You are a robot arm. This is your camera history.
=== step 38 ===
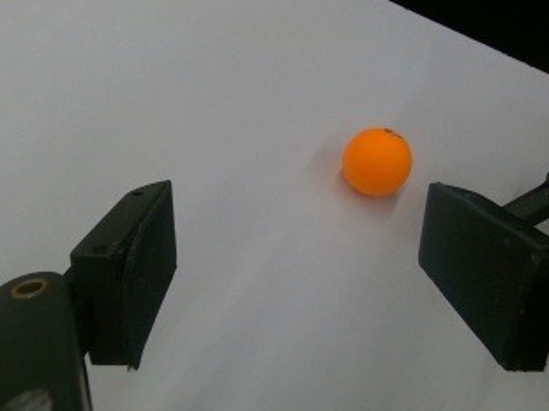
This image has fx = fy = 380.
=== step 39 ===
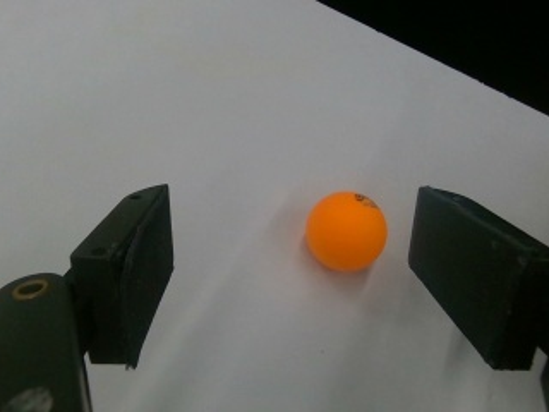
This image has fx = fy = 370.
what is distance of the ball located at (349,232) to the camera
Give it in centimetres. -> 17.5 centimeters or so.
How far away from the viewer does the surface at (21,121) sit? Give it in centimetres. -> It's about 19.9 centimeters away.
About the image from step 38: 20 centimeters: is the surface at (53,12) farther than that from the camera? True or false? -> True.
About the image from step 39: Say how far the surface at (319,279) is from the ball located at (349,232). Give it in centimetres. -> About 3.5 centimeters.
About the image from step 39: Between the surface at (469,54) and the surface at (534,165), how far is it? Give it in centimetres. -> Just about 16.8 centimeters.
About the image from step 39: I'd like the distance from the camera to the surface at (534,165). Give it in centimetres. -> 28.5 centimeters from the camera.
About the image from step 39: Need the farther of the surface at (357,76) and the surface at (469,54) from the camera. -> That would be the surface at (469,54).
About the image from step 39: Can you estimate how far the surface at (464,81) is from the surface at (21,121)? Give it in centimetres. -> roughly 32.6 centimeters
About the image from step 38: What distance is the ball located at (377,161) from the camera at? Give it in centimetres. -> Around 21.5 centimeters.
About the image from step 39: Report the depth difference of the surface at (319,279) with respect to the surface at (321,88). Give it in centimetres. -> Looks like -7.6 centimeters.
